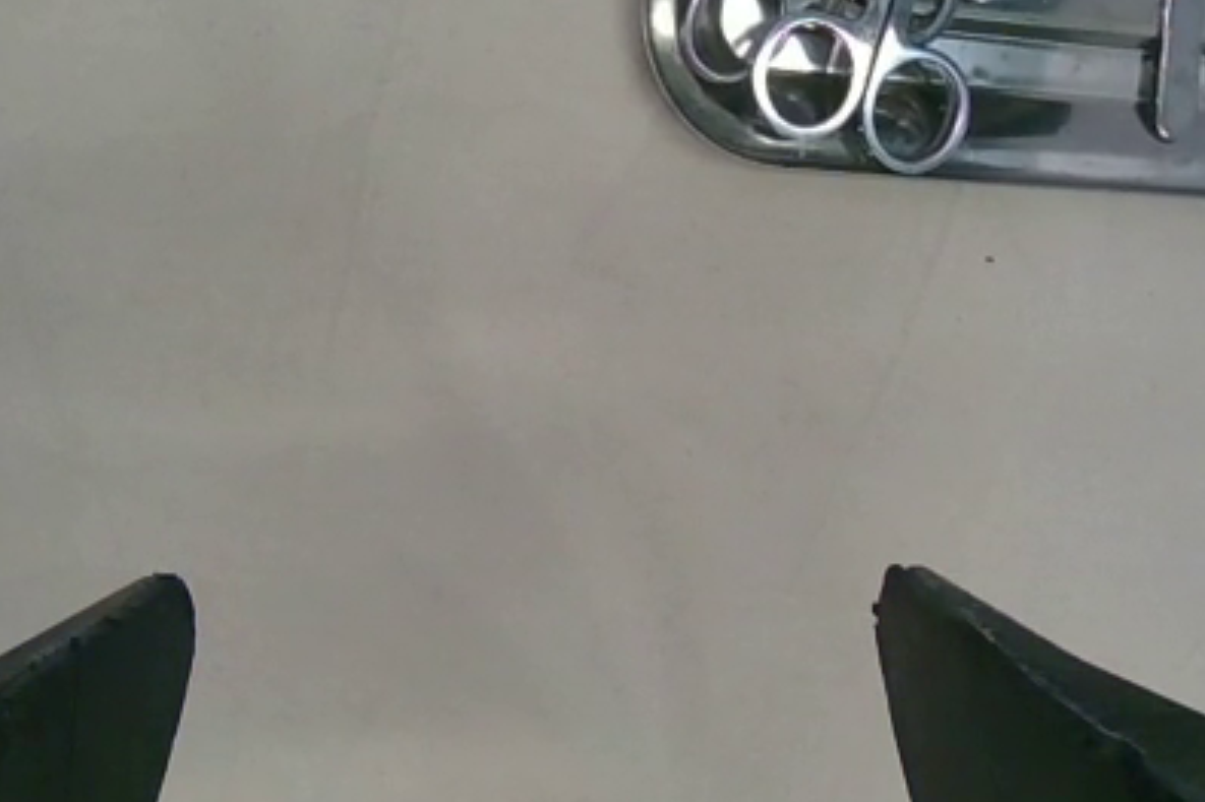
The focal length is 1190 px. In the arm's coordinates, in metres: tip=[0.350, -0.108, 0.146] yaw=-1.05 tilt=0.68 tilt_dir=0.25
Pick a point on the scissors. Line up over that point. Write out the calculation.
Scissors: pixel (877, 44)
Where the gripper would land: (432, 390)
Gap right in the picture: about 0.104 m
Gap up in the picture: about 0.080 m
Picture right, in the arm's axes = (cos(yaw), sin(yaw)) = (cos(-1.05), sin(-1.05)) = (0.498, -0.867)
Picture up, in the arm's axes = (-sin(yaw), cos(yaw)) = (0.867, 0.498)
Move = gap right * picture right + gap up * picture up = 0.104 * (0.498, -0.867) + 0.080 * (0.867, 0.498) = (0.121, -0.050) m
New position = tip + move = (0.350, -0.108) + (0.121, -0.050) = (0.471, -0.158) m
Length of the move = sqrt(0.121^2 + (-0.050)^2) = 0.131 m
Lined up to begin with (within 0.02 m)? 0.131 >= 0.02, so no
